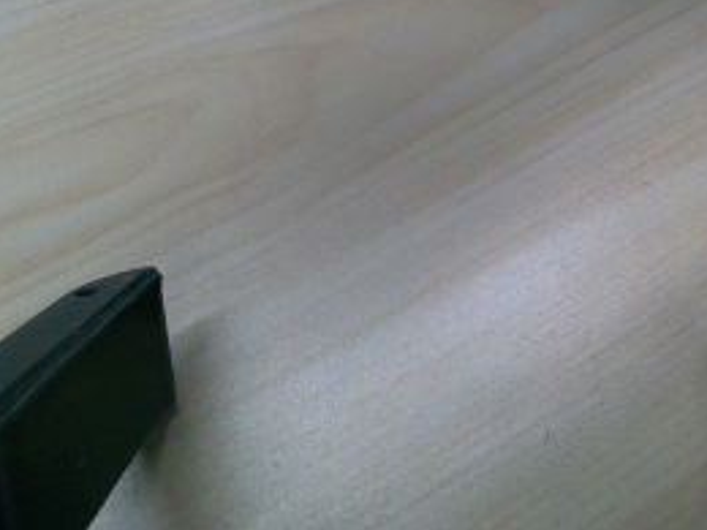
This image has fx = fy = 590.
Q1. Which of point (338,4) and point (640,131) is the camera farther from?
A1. Point (338,4).

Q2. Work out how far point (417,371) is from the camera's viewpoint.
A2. About 101 millimeters.

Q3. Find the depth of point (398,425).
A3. About 97 millimeters.

